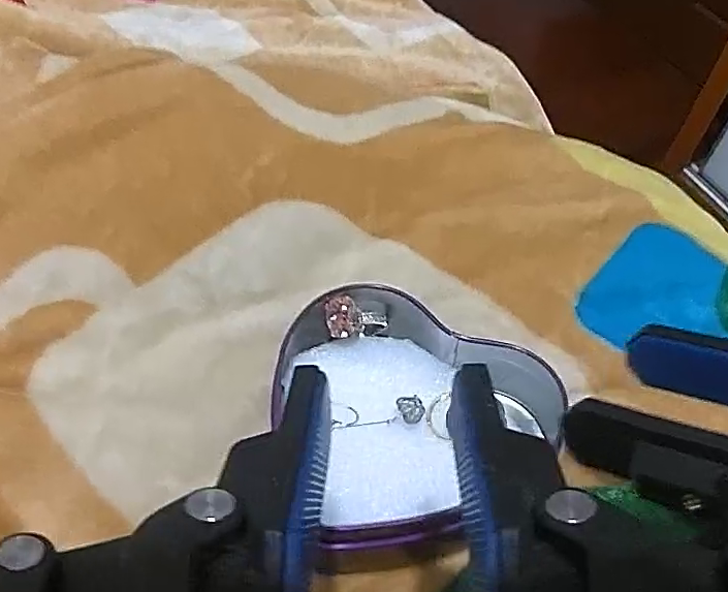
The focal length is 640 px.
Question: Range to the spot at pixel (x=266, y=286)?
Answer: Approx. 26.0 cm.

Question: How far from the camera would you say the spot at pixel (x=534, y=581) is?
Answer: Approx. 6.9 cm.

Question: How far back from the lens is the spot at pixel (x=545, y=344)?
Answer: Approx. 26.0 cm.

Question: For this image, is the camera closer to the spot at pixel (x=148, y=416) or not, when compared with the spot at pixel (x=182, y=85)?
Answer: Yes.

